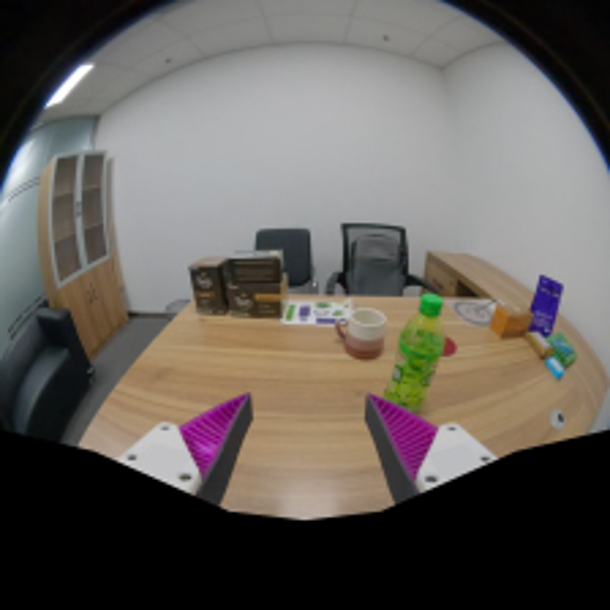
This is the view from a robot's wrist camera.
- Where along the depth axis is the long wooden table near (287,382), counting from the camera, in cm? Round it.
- 42 cm
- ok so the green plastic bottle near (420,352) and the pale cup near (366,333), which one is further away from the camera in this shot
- the pale cup
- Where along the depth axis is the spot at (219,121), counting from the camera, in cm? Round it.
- 135 cm
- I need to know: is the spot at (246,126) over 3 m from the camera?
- nope
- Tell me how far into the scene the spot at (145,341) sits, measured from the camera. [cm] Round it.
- 175 cm
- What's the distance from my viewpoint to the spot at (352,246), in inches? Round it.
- 52 in
